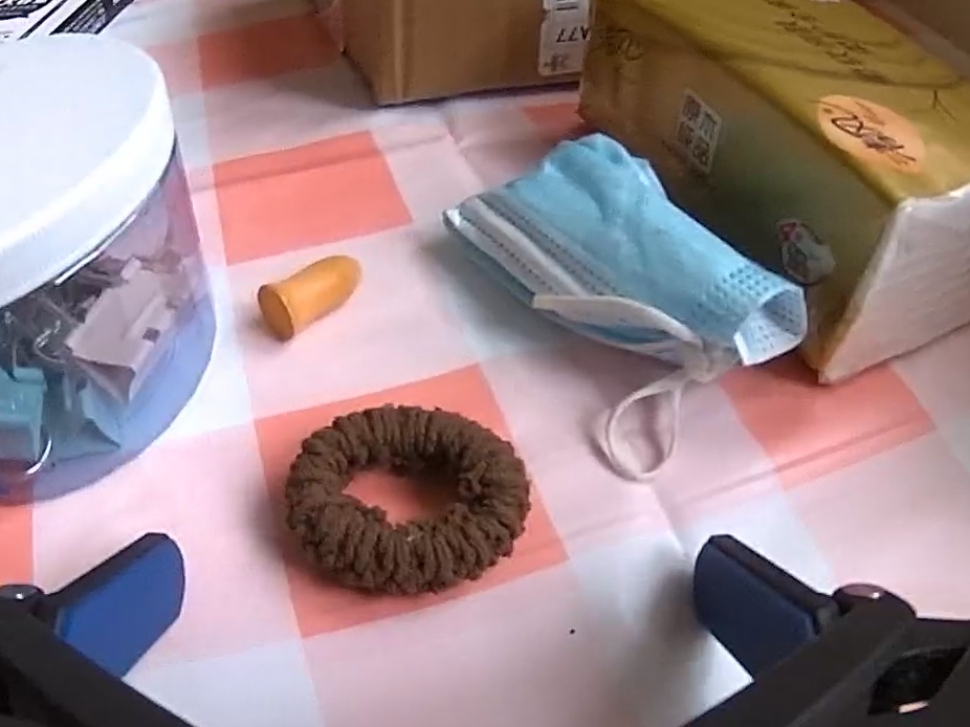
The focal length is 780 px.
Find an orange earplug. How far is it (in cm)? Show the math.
Location: (307, 293)
Opposite edges: (260, 319), (361, 273)
Size in pixels = sqrt((361 - 260)**2 + (319 - 273)**2) = 111 px
Physical size ~ 2.9 cm
Depth = focal length * physical size / size in pixels = 780 * 2.9 / 111 = 20.4 cm
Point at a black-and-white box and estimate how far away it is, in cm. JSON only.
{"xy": [60, 1], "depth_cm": 31.0}
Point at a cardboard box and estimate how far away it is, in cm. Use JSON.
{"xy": [448, 1], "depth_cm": 23.6}
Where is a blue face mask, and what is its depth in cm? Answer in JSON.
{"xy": [622, 245], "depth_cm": 17.2}
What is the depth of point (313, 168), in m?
0.24
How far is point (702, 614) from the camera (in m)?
0.14
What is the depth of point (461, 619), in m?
0.14
